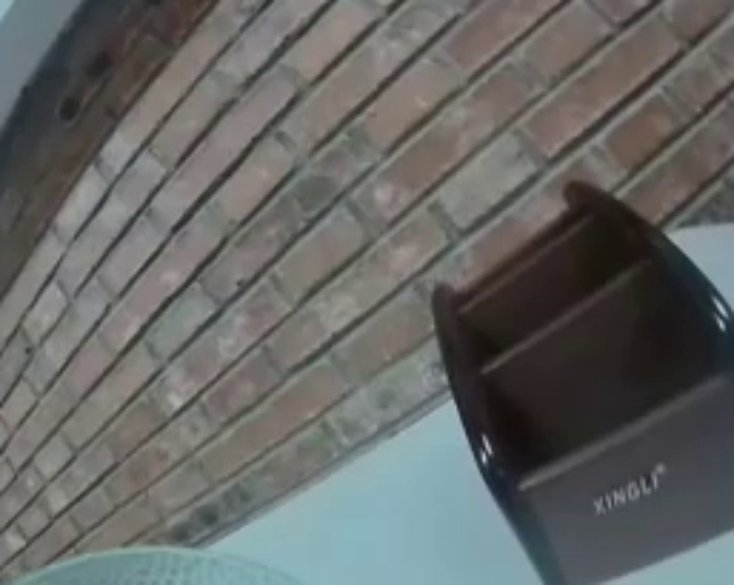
* **depth reading for the point at (135, 252):** 52.7 centimeters
* **depth reading for the point at (135, 577):** 6.9 centimeters
* **depth reading for the point at (332, 69):** 50.5 centimeters
* **depth reading for the point at (215, 298):** 52.0 centimeters
* **depth reading for the point at (412, 443):** 45.1 centimeters
